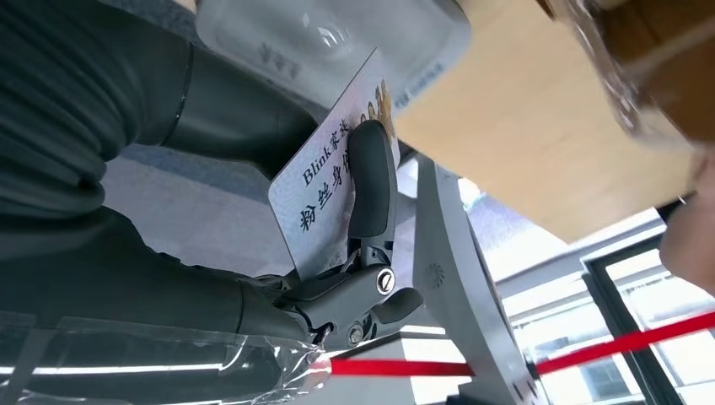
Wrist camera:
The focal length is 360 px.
Of the spot at (646, 106) and the card reader at (337, 42), the lower depth value goes to the spot at (646, 106).
Of the spot at (423, 271) and the spot at (656, 97), the lower depth value goes to the spot at (656, 97).
Of the spot at (279, 259) and the spot at (504, 183), the lower depth value goes to the spot at (504, 183).
Of the spot at (419, 140) and the spot at (538, 190), the lower depth value goes to the spot at (419, 140).
Taking depth into account, the card reader at (337, 42) and the spot at (279, 259) are 2026 millimetres apart.
